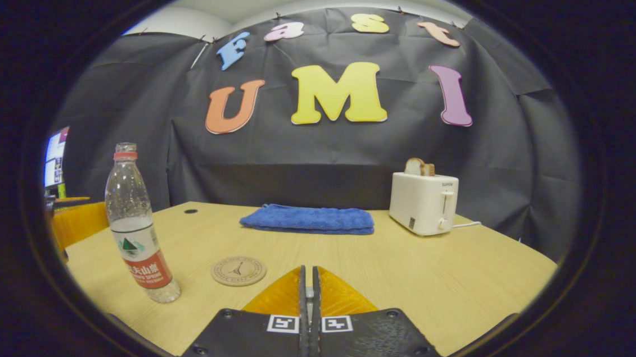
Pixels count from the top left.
As for the spot at pixel [413, 104] and the spot at pixel [429, 301], the farther away is the spot at pixel [413, 104].
The spot at pixel [275, 84] is at a depth of 71cm.
For the spot at pixel [276, 298] versus the spot at pixel [446, 124], closer to the camera is the spot at pixel [276, 298].
The actual distance between the spot at pixel [429, 301] and the spot at pixel [387, 159] is close to 54cm.
The z-distance from the camera to the spot at pixel [271, 110] is 70cm.
The spot at pixel [387, 159] has a depth from the camera of 61cm.
